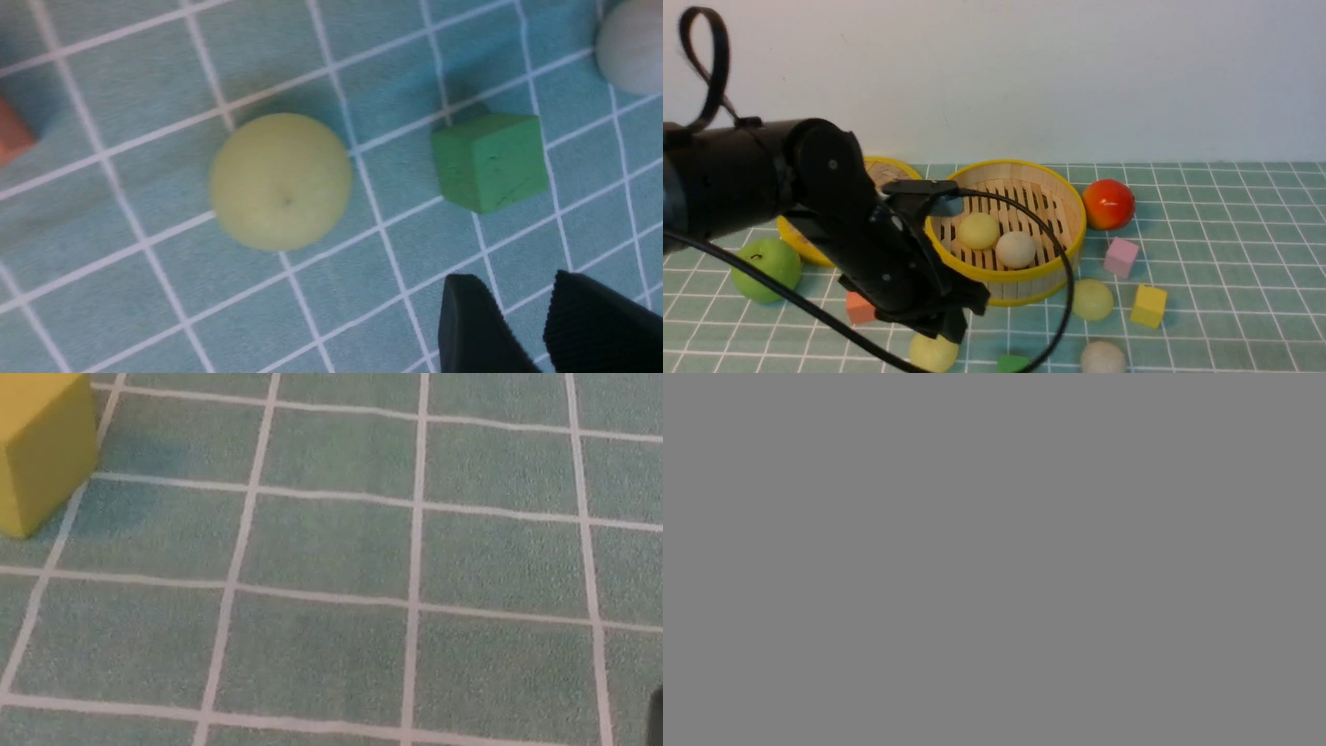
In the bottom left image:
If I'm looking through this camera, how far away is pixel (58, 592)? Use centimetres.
29.1 cm
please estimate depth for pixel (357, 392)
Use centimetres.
35.1 cm
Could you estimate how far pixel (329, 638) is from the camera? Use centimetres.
28.4 cm
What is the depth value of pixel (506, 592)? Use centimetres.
29.7 cm
